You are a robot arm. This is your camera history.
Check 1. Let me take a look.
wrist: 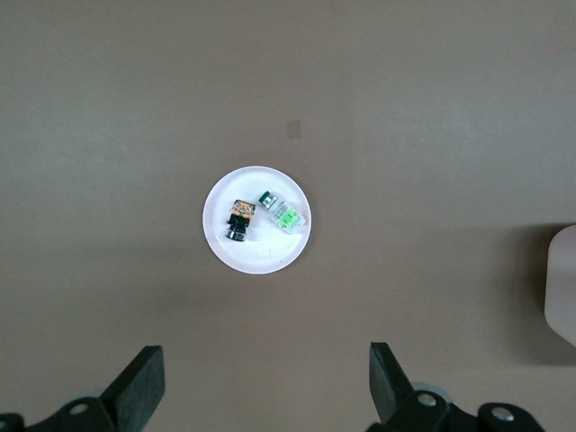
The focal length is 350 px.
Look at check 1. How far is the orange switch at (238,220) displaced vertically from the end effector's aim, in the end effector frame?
I'd say 2.5 centimeters up.
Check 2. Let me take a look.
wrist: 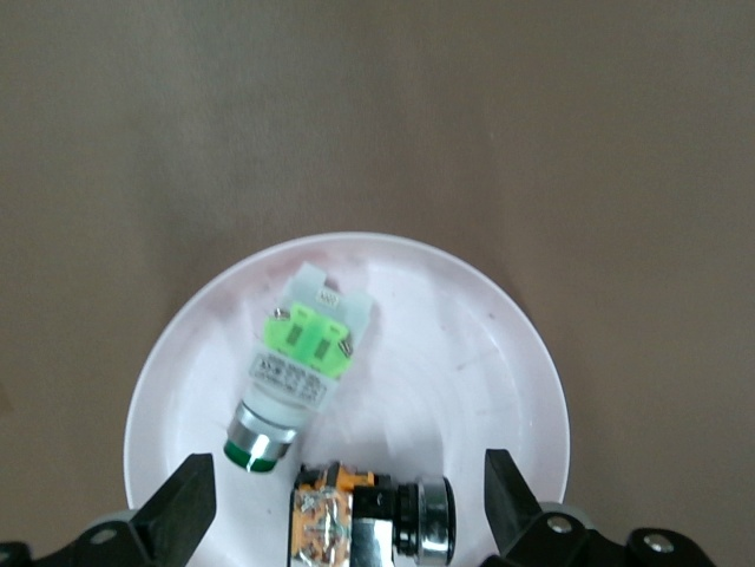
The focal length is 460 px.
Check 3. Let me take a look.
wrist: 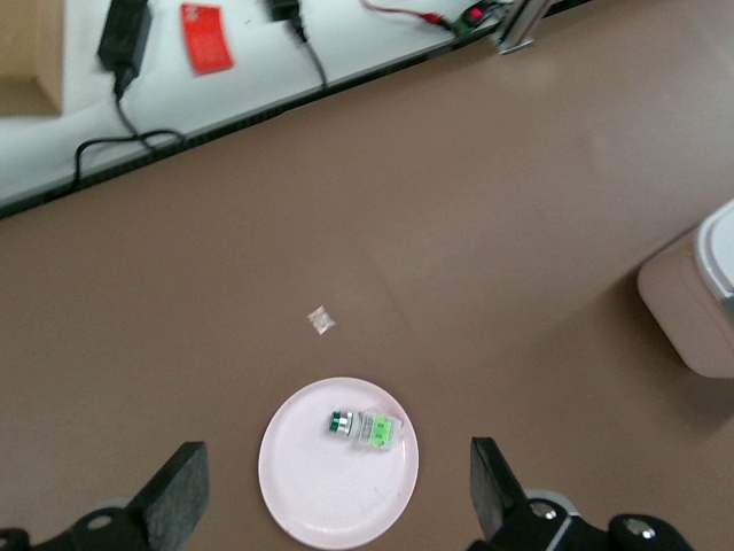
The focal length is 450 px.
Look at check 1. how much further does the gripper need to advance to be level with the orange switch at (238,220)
Roughly 42.3 centimeters ahead of the tips.
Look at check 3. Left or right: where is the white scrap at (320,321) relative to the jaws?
Pretty sure it's left.
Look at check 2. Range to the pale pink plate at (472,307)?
That's 20.4 centimeters.
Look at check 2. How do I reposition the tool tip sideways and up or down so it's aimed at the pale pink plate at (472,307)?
Move 5.1 centimeters right and 5.0 centimeters up to align with the pale pink plate at (472,307).
